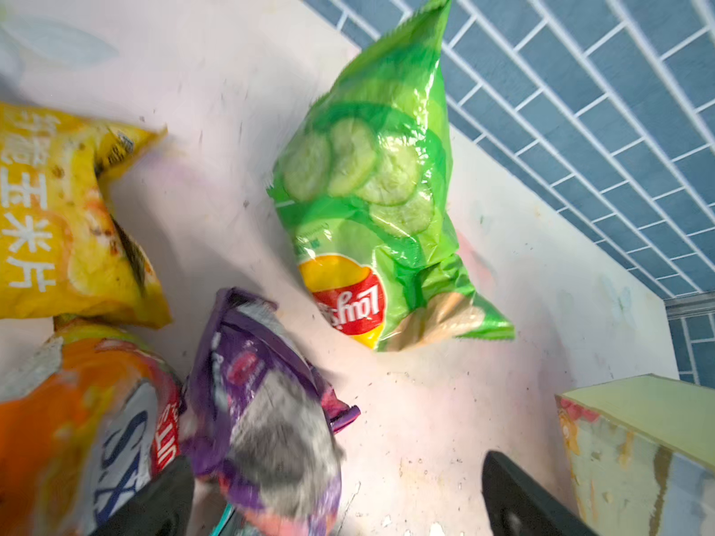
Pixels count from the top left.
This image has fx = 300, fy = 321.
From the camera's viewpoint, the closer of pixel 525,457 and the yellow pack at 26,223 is the yellow pack at 26,223.
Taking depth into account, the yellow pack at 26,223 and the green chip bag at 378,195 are 6.4 in apart.
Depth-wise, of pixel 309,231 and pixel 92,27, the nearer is pixel 309,231.
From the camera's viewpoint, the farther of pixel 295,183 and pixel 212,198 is pixel 212,198.
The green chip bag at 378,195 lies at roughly 6.5 in from the camera.
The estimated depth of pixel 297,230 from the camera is 6.8 in.
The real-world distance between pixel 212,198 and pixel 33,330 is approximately 5.0 in.
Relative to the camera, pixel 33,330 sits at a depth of 5.8 in.
